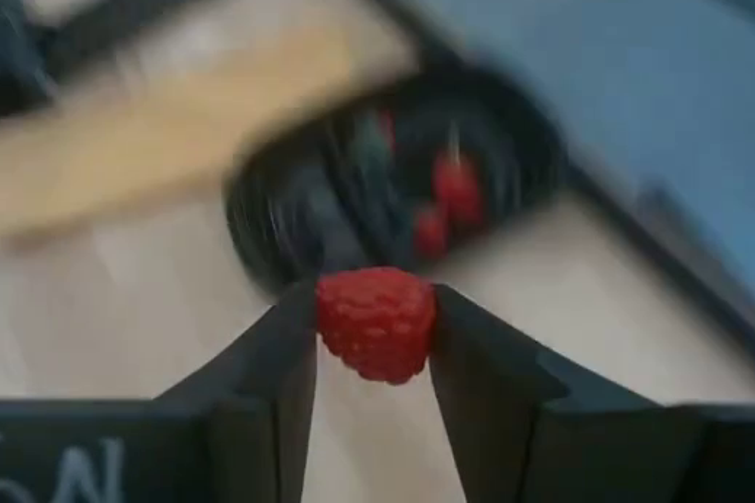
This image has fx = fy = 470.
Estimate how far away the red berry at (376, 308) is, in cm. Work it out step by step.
Real size ≈ 2.4 cm
Edges: (376, 268), (376, 380)
Size in the image = 380 - 268 = 112 px
Depth = focal length × real size / size in the image = 470 × 2.4 / 112 = 10.1 cm
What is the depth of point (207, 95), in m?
0.414
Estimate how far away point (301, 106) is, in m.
0.404
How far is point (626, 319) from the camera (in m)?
0.308
